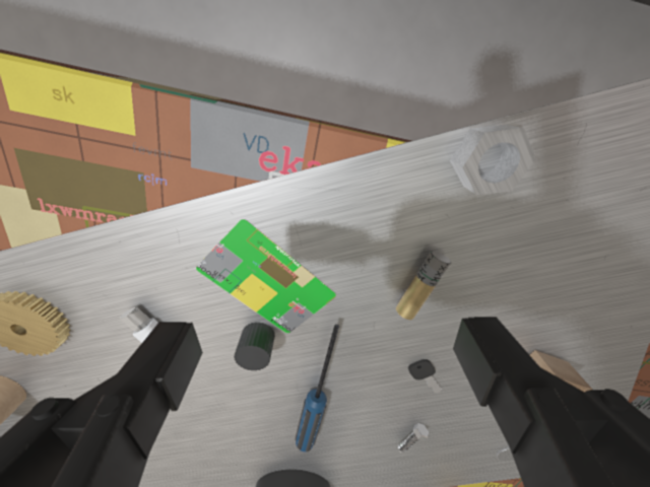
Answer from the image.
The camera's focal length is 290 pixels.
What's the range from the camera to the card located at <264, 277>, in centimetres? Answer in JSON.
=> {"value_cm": 20.0}
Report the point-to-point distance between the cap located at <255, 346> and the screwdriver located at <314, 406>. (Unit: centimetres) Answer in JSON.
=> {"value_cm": 8.6}
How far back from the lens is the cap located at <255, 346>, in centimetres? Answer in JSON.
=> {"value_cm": 20.0}
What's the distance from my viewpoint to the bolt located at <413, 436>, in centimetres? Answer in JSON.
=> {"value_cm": 27.9}
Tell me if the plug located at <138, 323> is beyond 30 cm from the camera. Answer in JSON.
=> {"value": false}
